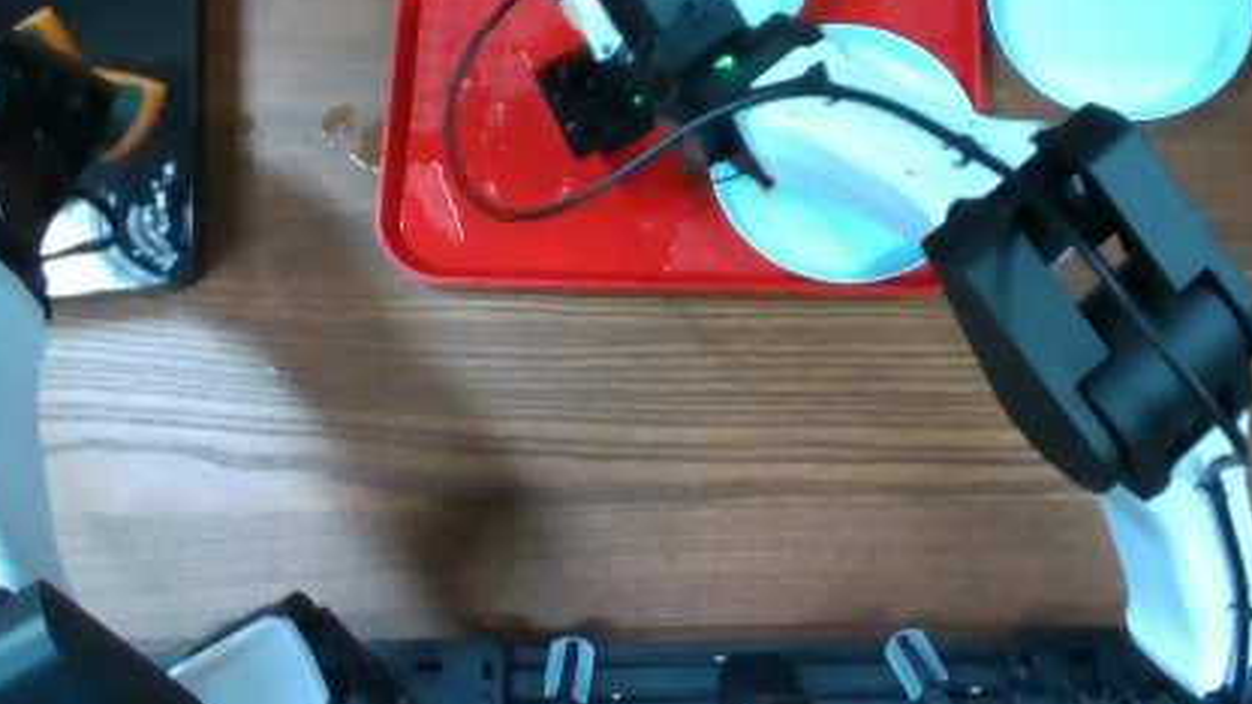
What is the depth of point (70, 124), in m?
0.716
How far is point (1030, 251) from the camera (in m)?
0.508
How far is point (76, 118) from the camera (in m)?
0.717
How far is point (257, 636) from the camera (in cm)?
65.0
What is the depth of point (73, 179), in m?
0.736
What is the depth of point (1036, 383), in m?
0.514
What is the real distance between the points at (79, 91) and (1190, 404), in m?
0.559
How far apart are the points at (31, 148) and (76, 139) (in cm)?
5.5
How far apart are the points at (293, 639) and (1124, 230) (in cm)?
44.0
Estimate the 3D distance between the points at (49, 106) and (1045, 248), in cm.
50.3
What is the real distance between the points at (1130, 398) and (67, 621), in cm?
36.8
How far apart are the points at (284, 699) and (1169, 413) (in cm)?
41.6
